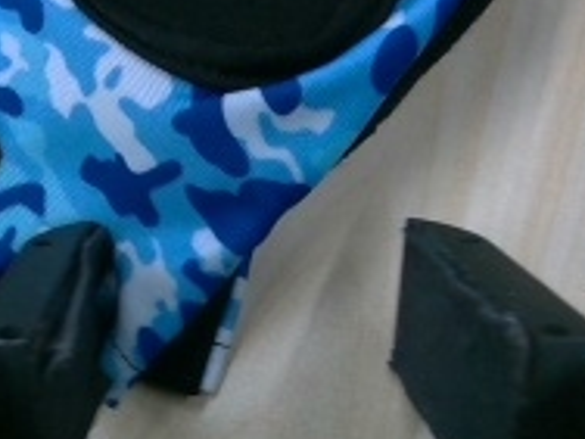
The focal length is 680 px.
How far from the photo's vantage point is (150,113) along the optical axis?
9.8 centimetres

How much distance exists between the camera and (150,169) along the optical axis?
0.095 meters

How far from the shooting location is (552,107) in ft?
0.440

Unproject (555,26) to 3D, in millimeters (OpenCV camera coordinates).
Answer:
(51, -38, 142)

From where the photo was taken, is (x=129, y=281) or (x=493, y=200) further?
(x=493, y=200)

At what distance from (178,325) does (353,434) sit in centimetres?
3.9

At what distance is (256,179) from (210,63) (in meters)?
0.019

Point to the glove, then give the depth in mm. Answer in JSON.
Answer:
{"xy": [160, 85], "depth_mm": 97}

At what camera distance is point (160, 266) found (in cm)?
8.8

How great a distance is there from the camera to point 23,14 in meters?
0.097

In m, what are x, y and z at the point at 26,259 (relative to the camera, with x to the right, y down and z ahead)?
(-0.033, 0.005, 0.081)

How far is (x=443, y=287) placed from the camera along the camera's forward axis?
83 millimetres

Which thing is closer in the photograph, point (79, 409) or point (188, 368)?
point (79, 409)

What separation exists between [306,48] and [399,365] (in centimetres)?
5.1

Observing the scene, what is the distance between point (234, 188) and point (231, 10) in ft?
0.108

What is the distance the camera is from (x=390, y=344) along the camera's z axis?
0.116m

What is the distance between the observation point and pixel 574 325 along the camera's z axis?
0.229ft
